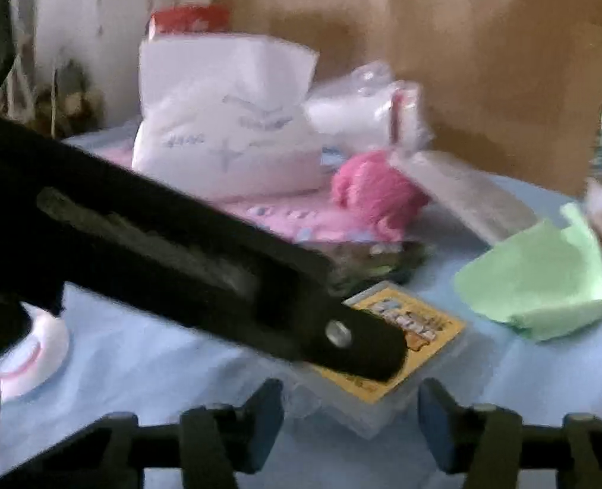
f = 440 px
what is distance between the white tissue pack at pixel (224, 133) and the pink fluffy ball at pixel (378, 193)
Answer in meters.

0.150 m

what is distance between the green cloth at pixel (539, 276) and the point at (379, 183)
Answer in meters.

0.111 m

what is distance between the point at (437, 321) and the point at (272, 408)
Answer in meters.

0.095 m

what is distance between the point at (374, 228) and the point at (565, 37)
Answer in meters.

0.350 m

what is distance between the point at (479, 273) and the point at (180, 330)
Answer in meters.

0.159 m

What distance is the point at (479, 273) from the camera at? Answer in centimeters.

22.4 cm

